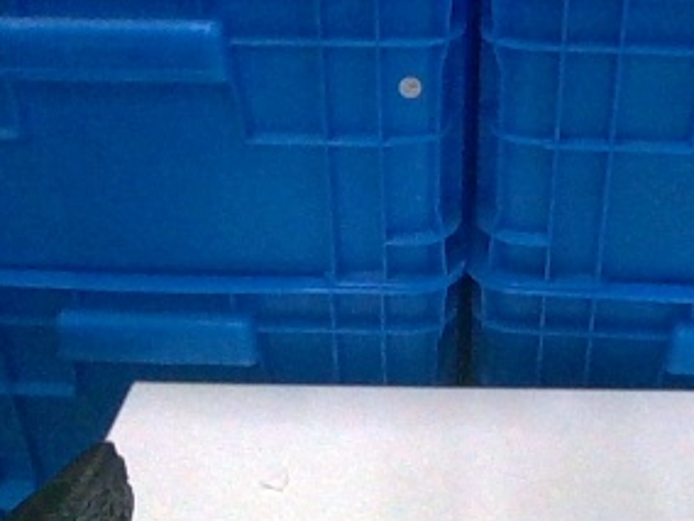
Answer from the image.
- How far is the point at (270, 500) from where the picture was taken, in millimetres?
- Its depth is about 454 mm.
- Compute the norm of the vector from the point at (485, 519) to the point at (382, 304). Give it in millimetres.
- My estimate is 124 mm.
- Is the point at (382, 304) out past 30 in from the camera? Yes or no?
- no
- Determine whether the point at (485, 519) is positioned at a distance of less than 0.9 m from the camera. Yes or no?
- yes
